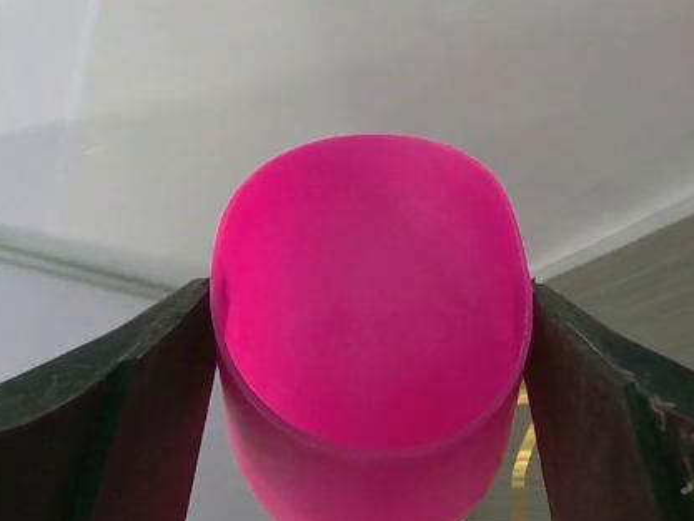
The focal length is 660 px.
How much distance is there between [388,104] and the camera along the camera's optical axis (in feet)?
1.951

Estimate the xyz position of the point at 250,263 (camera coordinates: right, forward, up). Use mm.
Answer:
(-22, 153, -1)

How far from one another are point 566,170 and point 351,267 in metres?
0.543

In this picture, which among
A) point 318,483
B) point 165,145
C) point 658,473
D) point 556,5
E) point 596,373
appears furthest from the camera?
point 165,145

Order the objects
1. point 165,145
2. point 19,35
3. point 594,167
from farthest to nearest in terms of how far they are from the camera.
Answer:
point 165,145
point 594,167
point 19,35

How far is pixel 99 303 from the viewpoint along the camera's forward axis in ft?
3.502

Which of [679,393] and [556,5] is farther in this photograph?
[556,5]

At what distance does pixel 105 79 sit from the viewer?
2.032 feet

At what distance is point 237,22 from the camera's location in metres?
0.527

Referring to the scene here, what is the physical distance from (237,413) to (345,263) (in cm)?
4.5

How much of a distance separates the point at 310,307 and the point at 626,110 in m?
0.489

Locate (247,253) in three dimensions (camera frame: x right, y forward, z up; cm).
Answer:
(-2.3, 15.3, 0.2)

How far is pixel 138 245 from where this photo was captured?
0.978m

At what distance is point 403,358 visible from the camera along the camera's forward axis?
0.156 m

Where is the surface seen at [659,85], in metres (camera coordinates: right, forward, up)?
(0.258, 0.517, 0.144)

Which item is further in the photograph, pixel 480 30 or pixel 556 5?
pixel 480 30

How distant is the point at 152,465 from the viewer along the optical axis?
108mm

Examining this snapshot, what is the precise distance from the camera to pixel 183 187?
79.6 centimetres

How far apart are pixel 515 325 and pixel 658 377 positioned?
0.197 ft

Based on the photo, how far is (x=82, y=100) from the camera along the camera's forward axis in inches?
25.98

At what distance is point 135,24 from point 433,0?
25.2cm

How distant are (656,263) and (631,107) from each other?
19.8 centimetres

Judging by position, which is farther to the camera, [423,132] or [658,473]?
[423,132]
